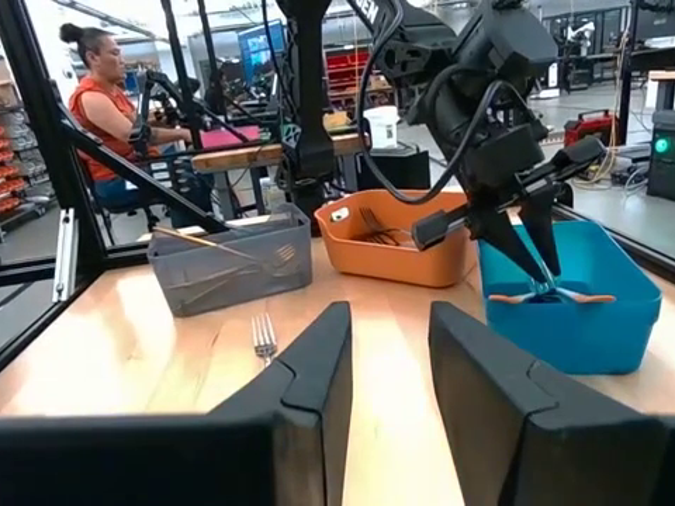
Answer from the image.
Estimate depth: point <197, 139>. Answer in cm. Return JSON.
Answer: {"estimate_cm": 217}
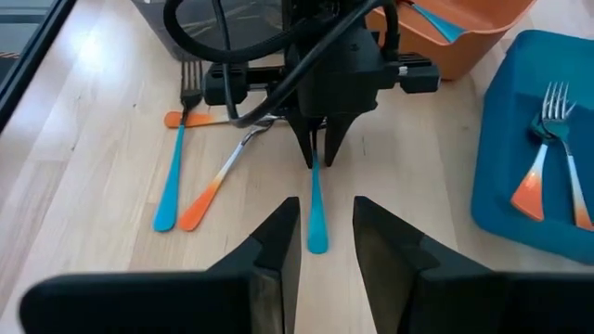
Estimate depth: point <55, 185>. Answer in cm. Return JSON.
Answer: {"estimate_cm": 30}
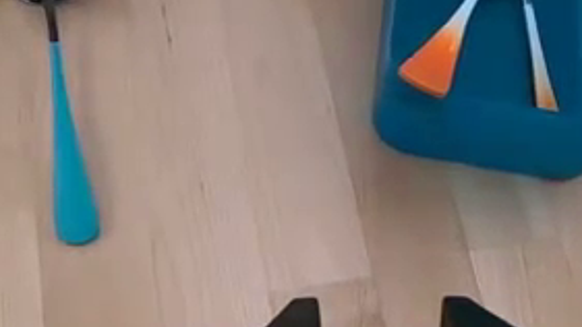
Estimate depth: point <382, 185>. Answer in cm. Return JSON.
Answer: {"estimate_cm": 32}
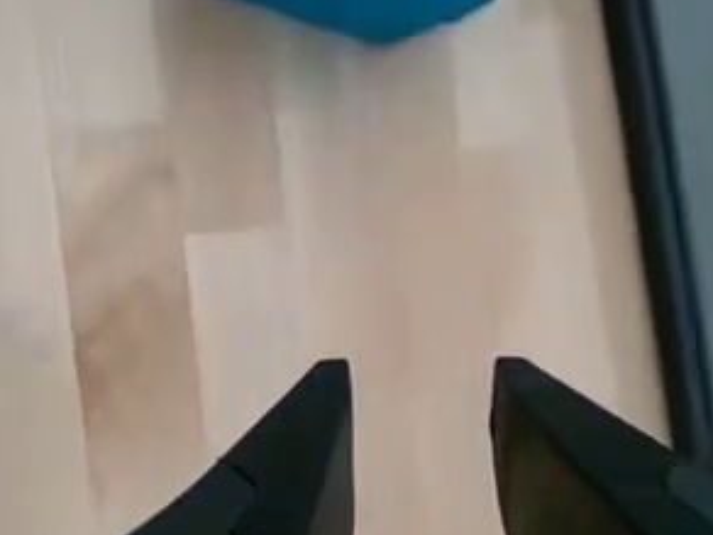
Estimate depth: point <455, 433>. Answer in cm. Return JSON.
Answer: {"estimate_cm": 37}
